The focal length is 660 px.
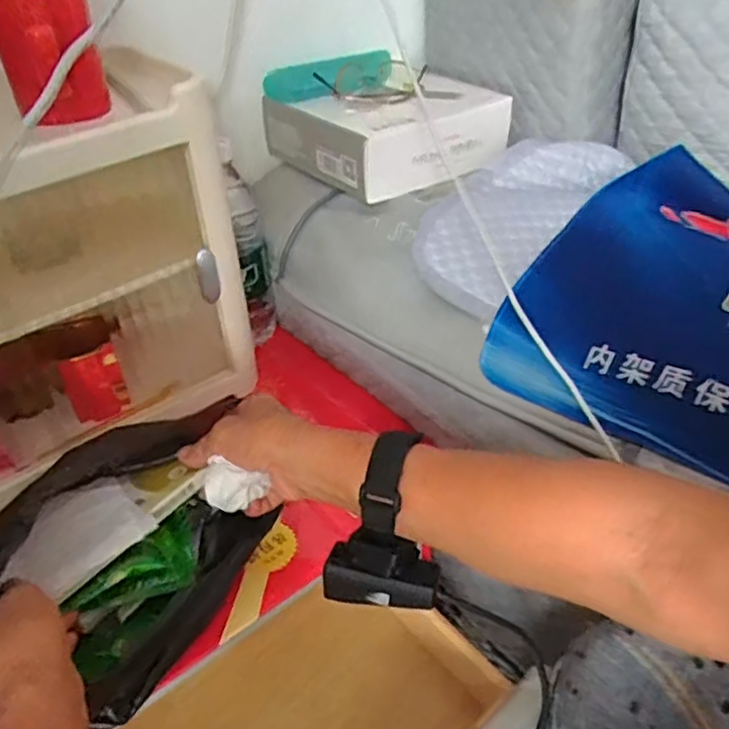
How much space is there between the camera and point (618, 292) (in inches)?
21.27

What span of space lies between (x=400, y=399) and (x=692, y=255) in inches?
11.48

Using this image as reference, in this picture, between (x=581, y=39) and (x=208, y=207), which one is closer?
(x=208, y=207)

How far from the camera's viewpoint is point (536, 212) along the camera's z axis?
2.030 ft

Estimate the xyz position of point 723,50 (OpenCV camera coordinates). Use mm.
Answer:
(322, -282, 591)

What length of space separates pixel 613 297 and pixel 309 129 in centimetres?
37.1

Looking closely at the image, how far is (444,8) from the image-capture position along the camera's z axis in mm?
795

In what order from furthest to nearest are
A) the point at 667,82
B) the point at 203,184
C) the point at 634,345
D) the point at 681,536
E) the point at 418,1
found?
the point at 418,1 → the point at 667,82 → the point at 203,184 → the point at 634,345 → the point at 681,536

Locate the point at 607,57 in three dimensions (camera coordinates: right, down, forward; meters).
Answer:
(0.245, -0.310, 0.664)

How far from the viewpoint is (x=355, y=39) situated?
2.611 feet

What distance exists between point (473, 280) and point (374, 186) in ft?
0.51

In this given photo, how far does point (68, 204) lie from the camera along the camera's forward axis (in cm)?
63.9

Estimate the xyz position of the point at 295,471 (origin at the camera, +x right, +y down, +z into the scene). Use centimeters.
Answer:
(-4.6, 7.0, 43.5)

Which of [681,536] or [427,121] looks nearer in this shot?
[681,536]

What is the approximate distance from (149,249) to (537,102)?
1.486 ft

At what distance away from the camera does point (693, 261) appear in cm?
57.8

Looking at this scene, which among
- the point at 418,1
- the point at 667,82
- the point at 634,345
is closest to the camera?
the point at 634,345

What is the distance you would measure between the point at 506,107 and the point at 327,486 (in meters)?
0.51

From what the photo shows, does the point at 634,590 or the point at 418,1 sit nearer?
the point at 634,590

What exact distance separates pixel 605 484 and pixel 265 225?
0.50m

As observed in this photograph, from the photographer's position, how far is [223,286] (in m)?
0.61

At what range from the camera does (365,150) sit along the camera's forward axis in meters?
0.65

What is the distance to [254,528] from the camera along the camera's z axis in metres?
0.51
